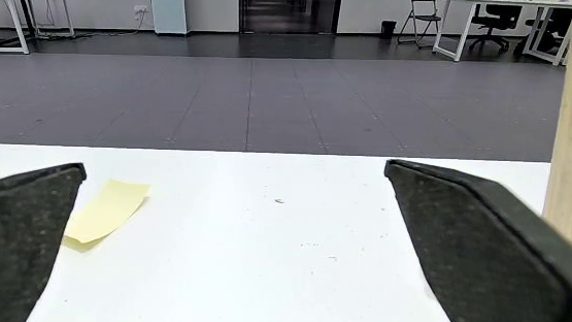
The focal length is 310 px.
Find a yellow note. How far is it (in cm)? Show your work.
Pixel: (106, 211)
Edges: (70, 244), (136, 184)
Size in the image = sqrt((136 - 70)**2 + (244 - 184)**2) = 89 px
Real size ~ 8.1 cm
Distance = focal length * real size / size in the image = 310 * 8.1 / 89 = 28.2 cm
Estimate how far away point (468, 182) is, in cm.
6.8
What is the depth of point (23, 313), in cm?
7.0
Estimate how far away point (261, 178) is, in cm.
35.8
